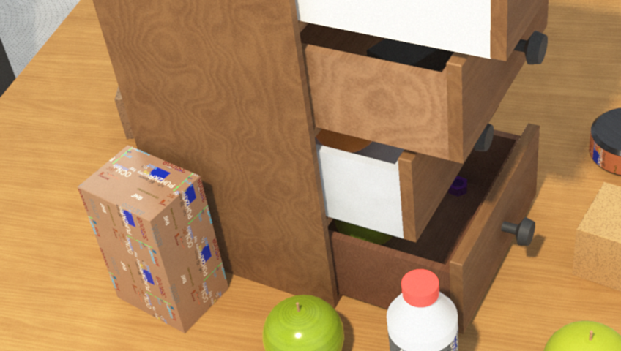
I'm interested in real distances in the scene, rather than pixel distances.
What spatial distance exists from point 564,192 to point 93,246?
0.511m

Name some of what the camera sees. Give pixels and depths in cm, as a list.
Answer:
- nut (460, 189): 103.5 cm

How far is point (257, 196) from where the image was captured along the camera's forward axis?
903 millimetres

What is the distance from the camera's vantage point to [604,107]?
3.742ft

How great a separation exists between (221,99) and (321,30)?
0.471 ft

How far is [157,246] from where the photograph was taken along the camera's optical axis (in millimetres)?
875

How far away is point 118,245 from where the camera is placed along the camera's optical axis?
92.4 cm

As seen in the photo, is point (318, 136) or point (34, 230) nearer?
point (318, 136)

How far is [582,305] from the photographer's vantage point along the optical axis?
92.7cm

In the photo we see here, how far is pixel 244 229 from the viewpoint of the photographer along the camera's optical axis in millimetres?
947

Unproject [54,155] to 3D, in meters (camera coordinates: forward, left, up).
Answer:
(1.192, 0.311, 0.024)

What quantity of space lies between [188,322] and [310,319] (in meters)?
0.150

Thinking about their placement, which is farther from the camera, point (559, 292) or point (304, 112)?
point (559, 292)

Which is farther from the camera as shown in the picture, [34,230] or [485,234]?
[34,230]

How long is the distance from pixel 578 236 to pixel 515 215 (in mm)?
75

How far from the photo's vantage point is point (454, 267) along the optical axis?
33.48 inches

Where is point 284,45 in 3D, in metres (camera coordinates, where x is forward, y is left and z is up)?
(0.761, 0.020, 0.101)

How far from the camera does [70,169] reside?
1.168 metres
